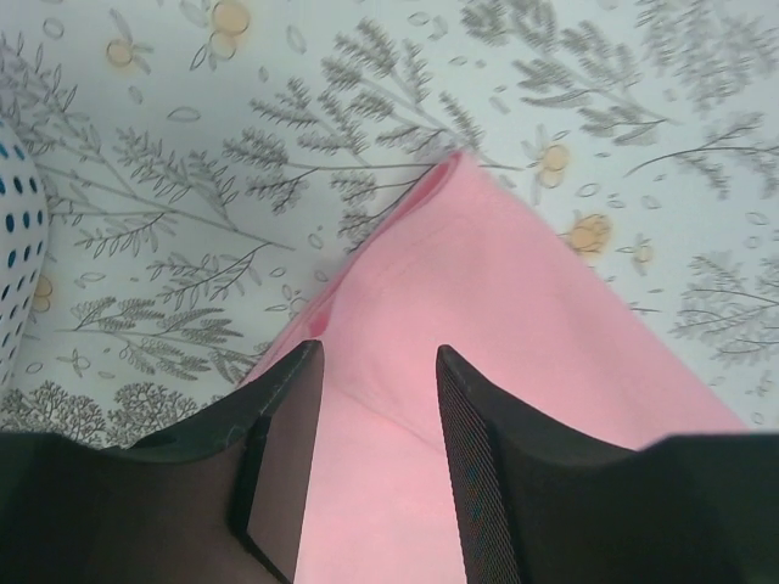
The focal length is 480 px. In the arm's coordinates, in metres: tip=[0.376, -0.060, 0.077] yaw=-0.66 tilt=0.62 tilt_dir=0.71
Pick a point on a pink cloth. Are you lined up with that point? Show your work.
Pink cloth: pixel (464, 270)
Spot straight below the gripper: (357, 300)
Gap right in the picture ≈ 0.047 m
Gap up in the picture ≈ 0.013 m
Picture right, in the arm's axes = (cos(yaw), sin(yaw)) = (cos(-0.66), sin(-0.66)) = (0.790, -0.613)
Picture up, in the arm's axes = (-sin(yaw), cos(yaw)) = (0.613, 0.790)
Move = gap right × picture right + gap up × picture up = 0.047 × (0.790, -0.613) + 0.013 × (0.613, 0.790) = (0.045, -0.019) m
New position = tip + move = (0.376, -0.060) + (0.045, -0.019) = (0.421, -0.079) m
Distance to move = √(0.045² + (-0.019)²) = 0.049 m
Lined up (within 0.02 m)? 0.049 ≥ 0.02, so no
